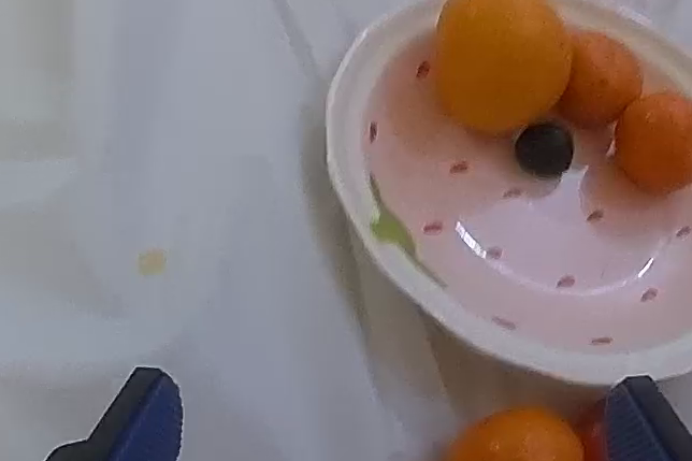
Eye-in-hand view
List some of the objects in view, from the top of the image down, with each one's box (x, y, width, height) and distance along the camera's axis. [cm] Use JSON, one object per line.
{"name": "large orange fruit", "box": [559, 30, 84, 97], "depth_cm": 27.2}
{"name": "dark round fruit", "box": [514, 121, 60, 57], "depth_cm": 26.9}

